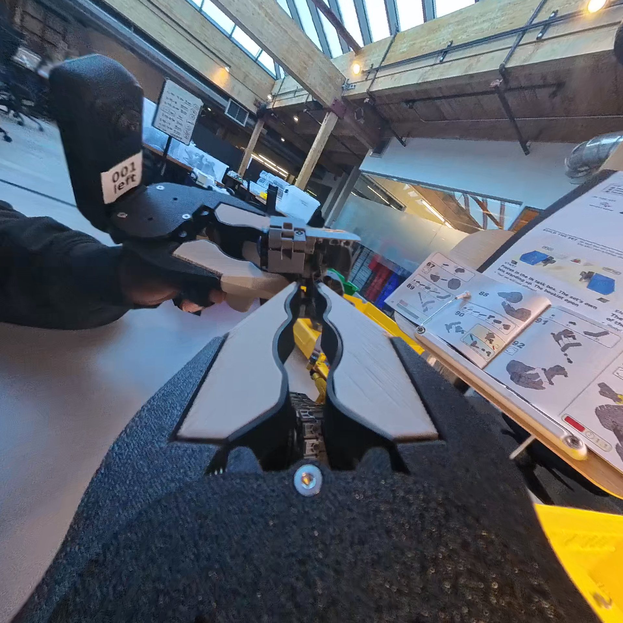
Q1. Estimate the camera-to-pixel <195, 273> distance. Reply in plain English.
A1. Roughly 7.1 inches from the viewpoint.

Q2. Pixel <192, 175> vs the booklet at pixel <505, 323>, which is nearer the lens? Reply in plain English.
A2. The booklet at pixel <505, 323> is nearer.

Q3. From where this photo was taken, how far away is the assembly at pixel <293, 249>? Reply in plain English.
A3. Close to 6.7 inches.

